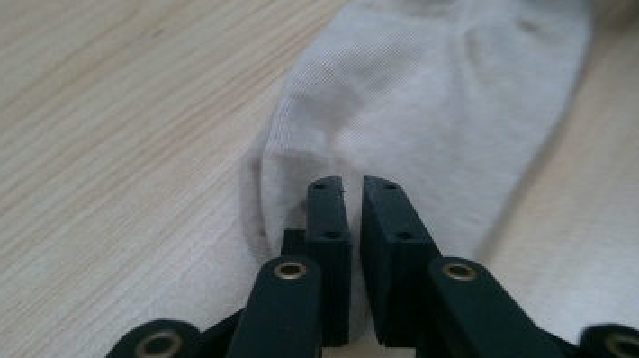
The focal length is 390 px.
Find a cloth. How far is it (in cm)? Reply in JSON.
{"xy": [431, 83], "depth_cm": 14.1}
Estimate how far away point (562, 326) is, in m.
0.109
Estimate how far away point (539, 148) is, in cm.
12.7
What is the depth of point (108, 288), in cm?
12.2
